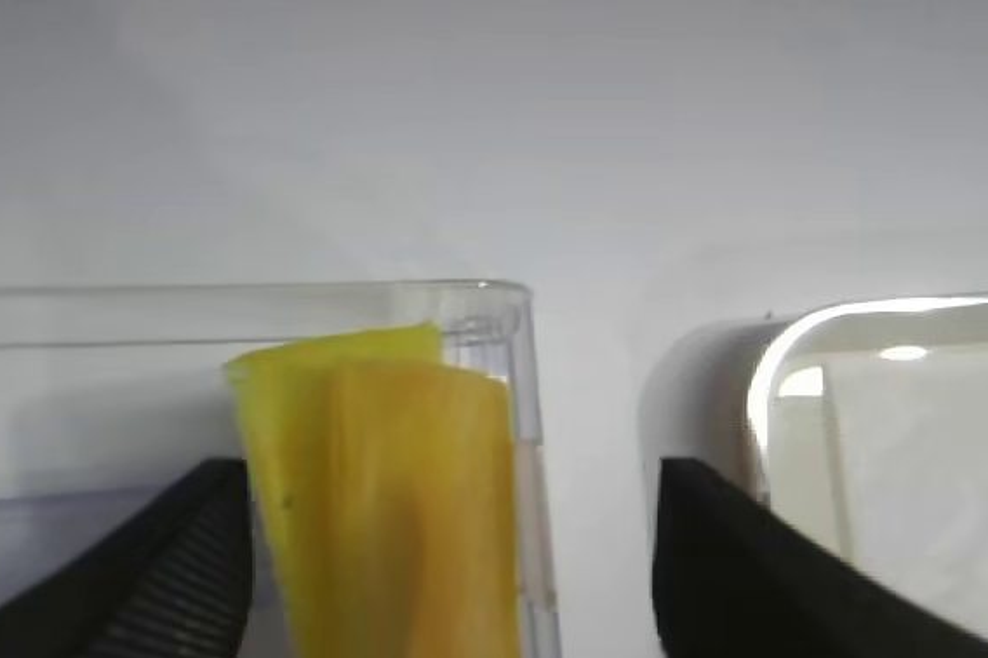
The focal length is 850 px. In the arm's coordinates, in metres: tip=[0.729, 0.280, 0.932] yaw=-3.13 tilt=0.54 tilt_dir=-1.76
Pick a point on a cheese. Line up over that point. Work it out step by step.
Cheese: pixel (392, 535)
Going straight down, the gripper lands at: (430, 502)
Offset right in the picture ~ -0.007 m
Offset up in the picture ~ -0.005 m
Picture right, in the arm's axes = (cos(yaw), sin(yaw)) = (cos(-3.13), sin(-3.13)) = (-1.000, -0.012)
Picture up, in the arm's axes = (-sin(yaw), cos(yaw)) = (0.012, -1.000)
Move = offset right * picture right + offset up * picture up = -0.007 * (-1.000, -0.012) + (-0.005) * (0.012, -1.000) = (0.007, 0.005) m
New position = tip + move = (0.729, 0.280) + (0.007, 0.005) = (0.736, 0.285) m
Distance to move = sqrt(0.007**2 + 0.005**2) = 0.009 m
Lined up already (within 0.02 m)? 0.009 < 0.02, so yes
